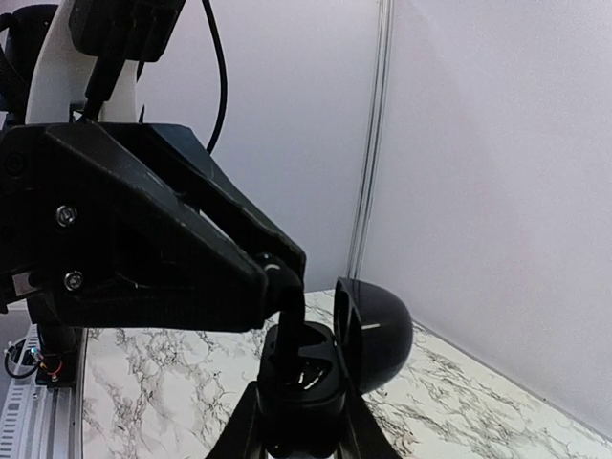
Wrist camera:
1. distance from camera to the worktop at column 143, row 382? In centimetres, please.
I'd say 43.3 centimetres.
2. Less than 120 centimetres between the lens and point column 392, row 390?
yes
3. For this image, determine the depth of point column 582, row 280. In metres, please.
That's 0.425 metres.
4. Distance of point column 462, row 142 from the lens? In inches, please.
I'd estimate 26.2 inches.
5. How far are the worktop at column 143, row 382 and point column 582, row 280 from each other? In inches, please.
approx 29.8 inches
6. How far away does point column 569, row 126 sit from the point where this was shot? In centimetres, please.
44.1 centimetres from the camera.
